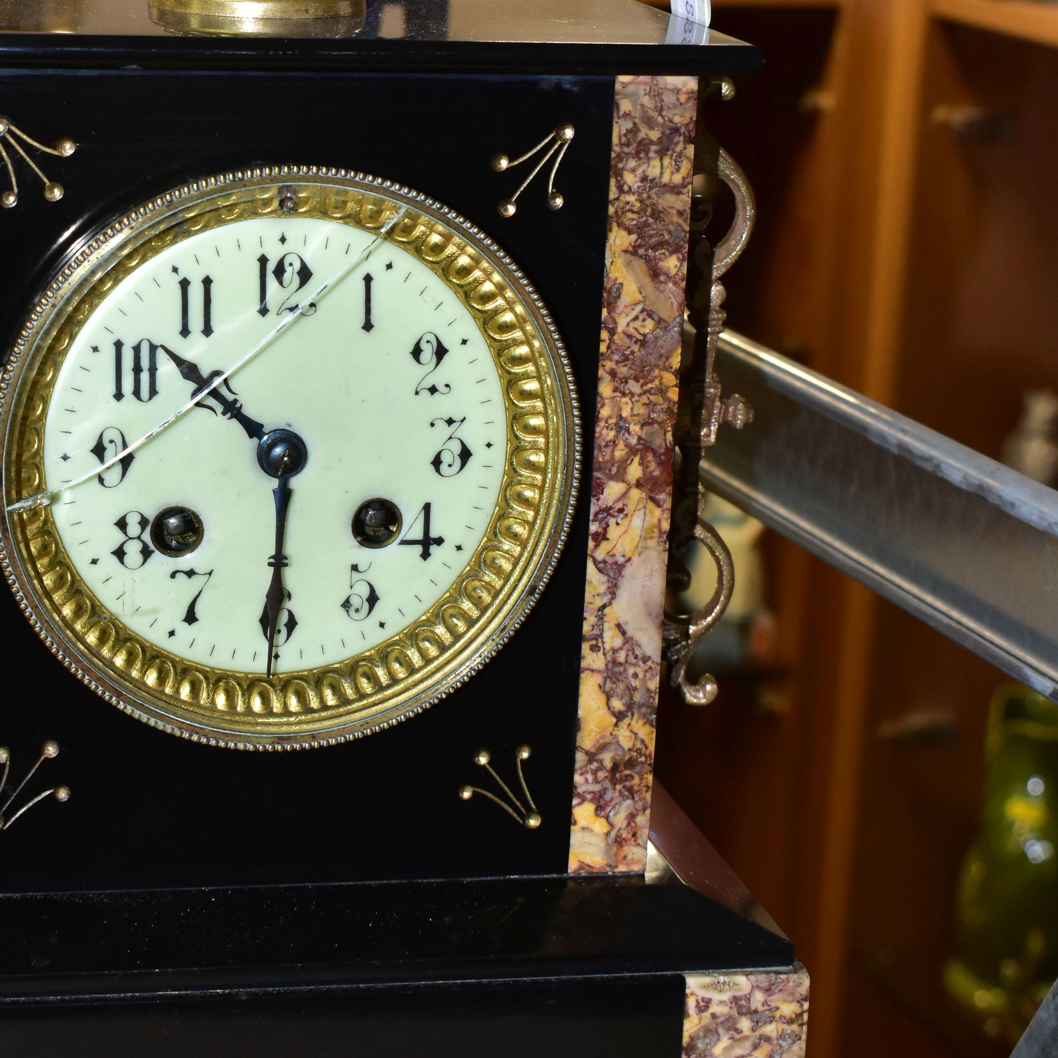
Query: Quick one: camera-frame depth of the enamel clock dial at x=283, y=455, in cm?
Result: 80.9 centimeters
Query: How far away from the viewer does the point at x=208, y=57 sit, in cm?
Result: 78.8 centimeters
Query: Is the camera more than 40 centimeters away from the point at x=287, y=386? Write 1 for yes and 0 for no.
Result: 1
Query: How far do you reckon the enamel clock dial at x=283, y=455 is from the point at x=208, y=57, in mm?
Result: 93 millimeters
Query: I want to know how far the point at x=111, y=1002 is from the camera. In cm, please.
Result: 79.7 centimeters
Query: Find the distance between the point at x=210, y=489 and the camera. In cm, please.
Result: 81.1 centimeters
